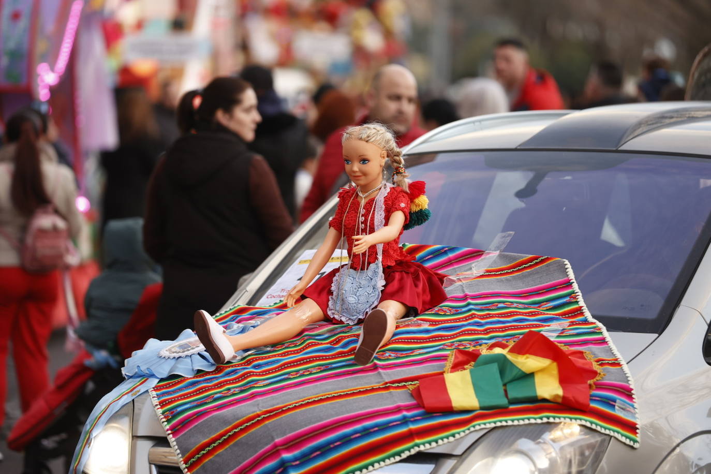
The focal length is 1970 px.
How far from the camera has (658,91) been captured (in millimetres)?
19391

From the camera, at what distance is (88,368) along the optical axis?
32.4ft

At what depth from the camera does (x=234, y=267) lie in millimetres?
10031

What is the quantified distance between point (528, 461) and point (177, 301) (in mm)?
5136

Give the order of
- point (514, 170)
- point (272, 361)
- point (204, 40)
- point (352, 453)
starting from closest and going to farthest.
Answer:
1. point (352, 453)
2. point (272, 361)
3. point (514, 170)
4. point (204, 40)

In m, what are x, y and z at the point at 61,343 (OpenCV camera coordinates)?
(-2.64, 0.96, 17.72)

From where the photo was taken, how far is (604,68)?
18.2 meters

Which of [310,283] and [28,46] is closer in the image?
[310,283]

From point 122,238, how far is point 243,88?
1.08 m

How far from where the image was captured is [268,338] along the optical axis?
6.30 meters

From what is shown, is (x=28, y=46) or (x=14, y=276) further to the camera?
(x=28, y=46)

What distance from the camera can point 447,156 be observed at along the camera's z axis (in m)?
8.09

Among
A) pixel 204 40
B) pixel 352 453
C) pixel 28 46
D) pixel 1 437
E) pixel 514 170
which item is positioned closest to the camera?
pixel 352 453

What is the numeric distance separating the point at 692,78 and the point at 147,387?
9.41 meters

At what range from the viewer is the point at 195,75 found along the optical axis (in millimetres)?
30109

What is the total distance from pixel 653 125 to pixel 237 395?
2.53 meters

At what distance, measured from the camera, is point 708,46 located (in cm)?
1490

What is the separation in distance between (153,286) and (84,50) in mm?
10589

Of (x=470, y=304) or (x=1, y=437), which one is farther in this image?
(x=1, y=437)

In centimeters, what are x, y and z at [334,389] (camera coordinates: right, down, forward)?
(-6, 42, 549)

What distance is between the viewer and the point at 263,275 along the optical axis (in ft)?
25.5

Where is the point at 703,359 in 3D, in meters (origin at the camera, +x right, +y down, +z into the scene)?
(0.99, 0.35, 5.62)

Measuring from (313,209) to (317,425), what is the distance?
7.21 meters
